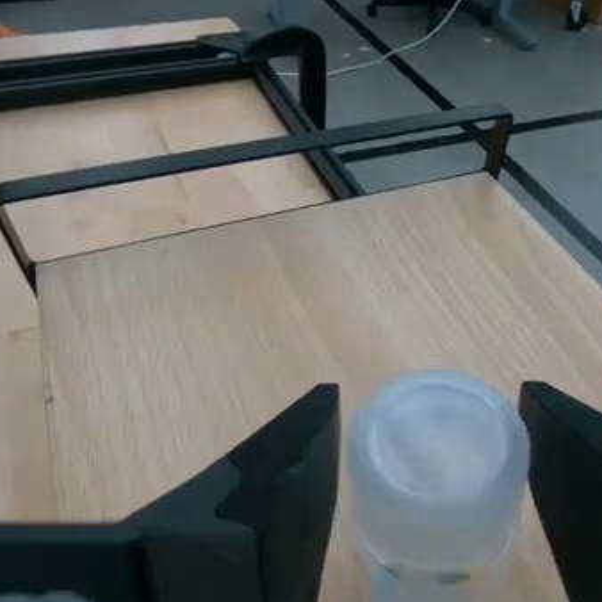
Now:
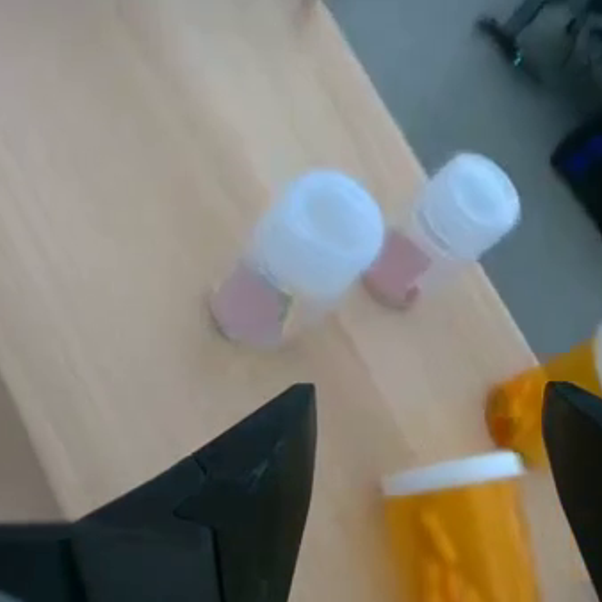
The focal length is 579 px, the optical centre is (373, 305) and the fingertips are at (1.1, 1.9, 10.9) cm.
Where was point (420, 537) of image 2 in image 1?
out of view
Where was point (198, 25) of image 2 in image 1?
[357, 237]
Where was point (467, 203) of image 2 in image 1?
out of view
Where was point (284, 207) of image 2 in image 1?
[360, 446]
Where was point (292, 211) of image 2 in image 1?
[372, 445]
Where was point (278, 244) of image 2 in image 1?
[370, 515]
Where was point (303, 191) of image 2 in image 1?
[383, 414]
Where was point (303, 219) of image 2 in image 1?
[387, 458]
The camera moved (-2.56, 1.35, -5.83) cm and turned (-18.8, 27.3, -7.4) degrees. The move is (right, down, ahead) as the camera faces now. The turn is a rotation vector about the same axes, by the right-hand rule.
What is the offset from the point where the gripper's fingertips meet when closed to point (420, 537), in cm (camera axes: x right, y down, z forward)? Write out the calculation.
In image 1: out of view, so can't triangulate
Depth by eye: about 16.4 cm
Right of the camera = (x - centre x) * depth / focal length = (420 - 373) * 16.4 / 579 = 1.3 cm
Down from the camera = (y - centre y) * depth / focal length = (537 - 305) * 16.4 / 579 = 6.6 cm
From the fingertips = (right, down, depth) - fingertips = (1.3, 6.6, 16.4) - (1.1, 1.9, 10.9) = (0.2, 4.7, 5.5) cm
If I closed now, would that point be between the fingertips? no
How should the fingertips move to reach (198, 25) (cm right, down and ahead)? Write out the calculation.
In image 1: (357, 237)
Lens distortion: small
Corrected for the turn = (357, 237) rotated by (18.8, -27.3, 7.4) degrees = (59, -25)
Parallax in x = 59 - 198 = -139 px
Pixels from centre = 59 - 373 = -314 px
Depth = (focal length * move right - pixels from centre * move ahead) / parallax = (579 * (-2.56) - (-314) * (-5.83)) / (-139) = (-1482.24 - 1830.62) / (-139) = -3312.86 / (-139) = 23.8 cm
Right of the camera = (x - centre x) * depth / focal length = (198 - 373) * 23.8 / 579 = -7.2 cm
Down from the camera = (y - centre y) * depth / focal length = (25 - 305) * 23.8 / 579 = -11.5 cm
From the fingertips = (right, down, depth) - fingertips = (-7.2, -11.5, 23.8) - (1.1, 1.9, 10.9) = (-8.3, -13.4, 12.9) cm
If I closed now, would that point be between the fingertips? no
